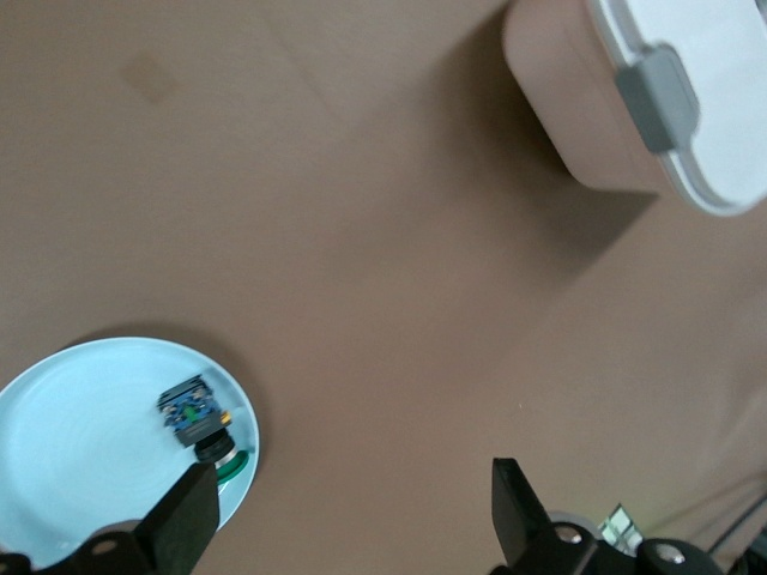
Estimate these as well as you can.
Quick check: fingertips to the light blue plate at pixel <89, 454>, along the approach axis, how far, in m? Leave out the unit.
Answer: 0.171
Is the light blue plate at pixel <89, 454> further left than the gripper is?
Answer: Yes.
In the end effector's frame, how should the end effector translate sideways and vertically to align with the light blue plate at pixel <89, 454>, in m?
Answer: left by 0.211, then down by 0.073
